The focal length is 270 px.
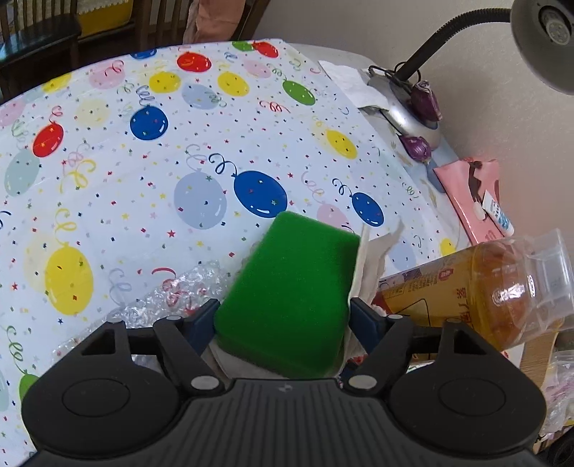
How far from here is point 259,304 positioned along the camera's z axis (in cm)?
13.6

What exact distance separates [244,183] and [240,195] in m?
0.013

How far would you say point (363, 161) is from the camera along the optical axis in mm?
314

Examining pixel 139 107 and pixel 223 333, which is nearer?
pixel 223 333

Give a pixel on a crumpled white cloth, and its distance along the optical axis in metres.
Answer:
(373, 262), 0.170 metres

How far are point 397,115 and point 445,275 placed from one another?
0.356 meters

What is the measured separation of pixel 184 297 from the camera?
178mm

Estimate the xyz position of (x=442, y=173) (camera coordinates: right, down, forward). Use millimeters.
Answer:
(267, -113, 388)

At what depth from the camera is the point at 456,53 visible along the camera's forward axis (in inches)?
15.21

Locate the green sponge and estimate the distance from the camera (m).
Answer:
[294,287], 0.144 m

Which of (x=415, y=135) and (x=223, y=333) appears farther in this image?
(x=415, y=135)

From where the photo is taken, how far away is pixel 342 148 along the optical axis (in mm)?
305

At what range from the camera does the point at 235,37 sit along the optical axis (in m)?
0.678

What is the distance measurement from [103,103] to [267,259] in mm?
231

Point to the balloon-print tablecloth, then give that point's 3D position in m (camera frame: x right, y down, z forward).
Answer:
[151,201], at (-0.104, -0.030, 0.191)

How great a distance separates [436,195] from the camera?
1.201 ft

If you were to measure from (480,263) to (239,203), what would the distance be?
183 mm

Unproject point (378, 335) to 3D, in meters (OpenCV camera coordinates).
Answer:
(0.037, 0.038, 0.098)

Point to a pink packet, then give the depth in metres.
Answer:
(470, 194), 0.407 metres

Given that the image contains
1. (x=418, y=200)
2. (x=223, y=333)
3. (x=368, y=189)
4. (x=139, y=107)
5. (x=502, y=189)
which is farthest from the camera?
(x=502, y=189)

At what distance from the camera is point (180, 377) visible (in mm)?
60
